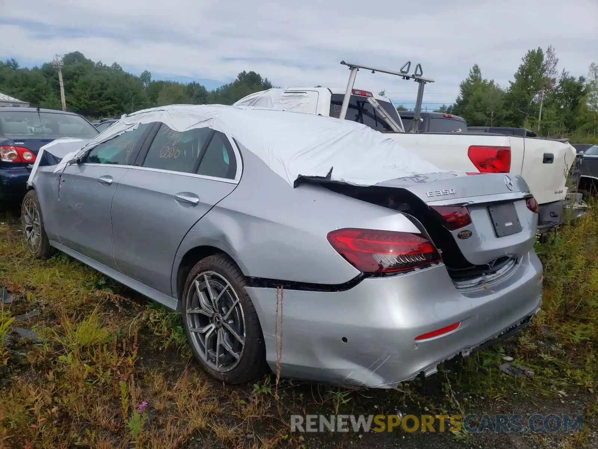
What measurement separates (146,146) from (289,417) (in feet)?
7.27

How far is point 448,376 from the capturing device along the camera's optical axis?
2.79 meters

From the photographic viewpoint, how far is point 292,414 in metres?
2.39

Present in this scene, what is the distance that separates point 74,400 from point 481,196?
238 centimetres

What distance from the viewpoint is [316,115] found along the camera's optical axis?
141 inches

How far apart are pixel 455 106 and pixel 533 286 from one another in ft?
256

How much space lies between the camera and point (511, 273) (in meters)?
2.57

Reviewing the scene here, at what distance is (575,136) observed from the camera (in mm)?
40625

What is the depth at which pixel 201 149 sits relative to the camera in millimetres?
2945

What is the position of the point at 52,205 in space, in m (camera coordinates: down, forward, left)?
(-0.18, 4.25, 2.34)

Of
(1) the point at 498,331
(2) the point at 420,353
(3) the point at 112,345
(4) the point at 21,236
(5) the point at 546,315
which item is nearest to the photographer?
(2) the point at 420,353

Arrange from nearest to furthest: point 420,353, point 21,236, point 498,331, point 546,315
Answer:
1. point 420,353
2. point 498,331
3. point 546,315
4. point 21,236

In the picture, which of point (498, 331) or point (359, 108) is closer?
point (498, 331)

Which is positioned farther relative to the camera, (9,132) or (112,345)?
(9,132)

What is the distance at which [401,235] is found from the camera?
2.03 m

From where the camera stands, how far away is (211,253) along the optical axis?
2672 millimetres

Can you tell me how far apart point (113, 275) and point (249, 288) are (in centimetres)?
175

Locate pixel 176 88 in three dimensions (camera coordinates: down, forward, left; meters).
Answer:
(-17.33, 57.34, 15.65)

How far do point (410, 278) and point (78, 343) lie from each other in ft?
7.10

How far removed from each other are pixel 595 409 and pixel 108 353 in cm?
285

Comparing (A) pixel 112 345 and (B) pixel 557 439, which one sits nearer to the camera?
(B) pixel 557 439

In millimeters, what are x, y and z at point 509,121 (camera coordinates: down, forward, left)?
(-13836, 60250, -28300)

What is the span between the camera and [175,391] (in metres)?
2.52
